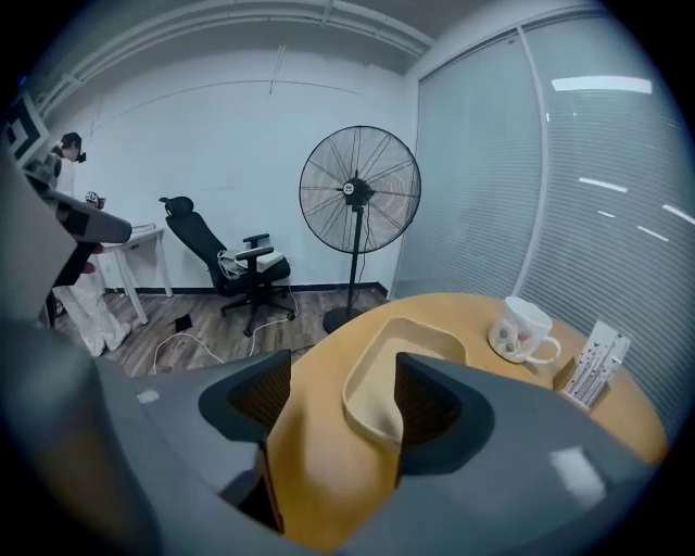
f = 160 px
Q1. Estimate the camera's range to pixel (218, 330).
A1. approximately 1.04 meters

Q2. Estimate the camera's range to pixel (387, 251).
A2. approximately 1.71 meters

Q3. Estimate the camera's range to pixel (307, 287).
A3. approximately 1.71 meters

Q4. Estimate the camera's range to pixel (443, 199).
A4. approximately 1.02 meters

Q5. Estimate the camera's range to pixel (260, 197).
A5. approximately 1.24 meters

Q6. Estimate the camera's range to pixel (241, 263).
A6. approximately 1.04 meters

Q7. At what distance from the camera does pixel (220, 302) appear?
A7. approximately 1.34 meters

